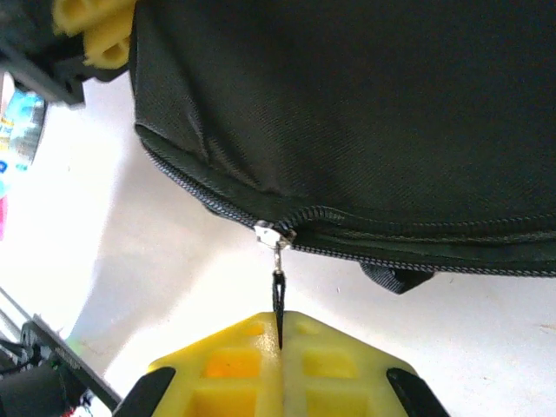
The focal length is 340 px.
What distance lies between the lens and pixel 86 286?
356 millimetres

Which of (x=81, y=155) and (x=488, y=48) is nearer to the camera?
(x=488, y=48)

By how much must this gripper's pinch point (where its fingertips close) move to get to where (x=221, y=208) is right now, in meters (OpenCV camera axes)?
(-0.020, -0.034, 0.021)

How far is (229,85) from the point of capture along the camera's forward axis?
6.06 inches

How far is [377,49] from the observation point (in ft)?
0.530

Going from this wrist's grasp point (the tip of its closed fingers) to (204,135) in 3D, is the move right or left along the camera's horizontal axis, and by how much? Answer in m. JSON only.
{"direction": "left", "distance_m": 0.030}

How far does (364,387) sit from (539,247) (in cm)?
10.8

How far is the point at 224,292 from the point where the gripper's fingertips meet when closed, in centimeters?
16.7

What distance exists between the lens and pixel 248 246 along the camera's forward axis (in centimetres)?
24.1

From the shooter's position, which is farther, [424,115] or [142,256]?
[142,256]

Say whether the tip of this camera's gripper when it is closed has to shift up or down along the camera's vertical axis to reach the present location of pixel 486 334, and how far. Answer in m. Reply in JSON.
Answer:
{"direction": "down", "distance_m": 0.027}

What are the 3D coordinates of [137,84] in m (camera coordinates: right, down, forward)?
(-0.057, -0.051, 0.140)

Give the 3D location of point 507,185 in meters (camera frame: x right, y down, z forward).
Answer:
(0.094, -0.009, 0.137)

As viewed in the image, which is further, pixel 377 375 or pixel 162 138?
pixel 162 138

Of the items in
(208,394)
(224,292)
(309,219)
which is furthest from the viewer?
(224,292)

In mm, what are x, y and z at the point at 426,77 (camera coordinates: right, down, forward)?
(69, -59, 154)

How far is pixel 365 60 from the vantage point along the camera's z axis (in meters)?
0.162

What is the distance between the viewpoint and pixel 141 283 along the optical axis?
0.306 metres

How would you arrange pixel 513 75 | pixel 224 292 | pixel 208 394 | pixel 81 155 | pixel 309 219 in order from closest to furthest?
1. pixel 208 394
2. pixel 309 219
3. pixel 513 75
4. pixel 224 292
5. pixel 81 155

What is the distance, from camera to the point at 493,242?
0.126 metres

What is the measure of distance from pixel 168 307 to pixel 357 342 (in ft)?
0.807

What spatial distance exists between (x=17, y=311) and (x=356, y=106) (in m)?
0.512

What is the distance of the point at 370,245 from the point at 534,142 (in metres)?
0.088

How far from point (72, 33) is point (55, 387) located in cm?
35.5

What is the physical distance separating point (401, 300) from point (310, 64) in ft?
0.433

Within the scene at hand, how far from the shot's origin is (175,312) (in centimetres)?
28.3

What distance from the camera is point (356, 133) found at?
14.9cm
